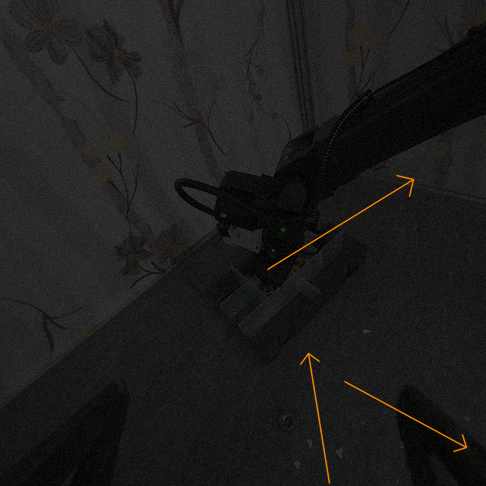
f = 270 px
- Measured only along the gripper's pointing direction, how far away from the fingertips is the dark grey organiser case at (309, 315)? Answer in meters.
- 0.327 m
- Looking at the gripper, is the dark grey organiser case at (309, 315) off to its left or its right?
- right
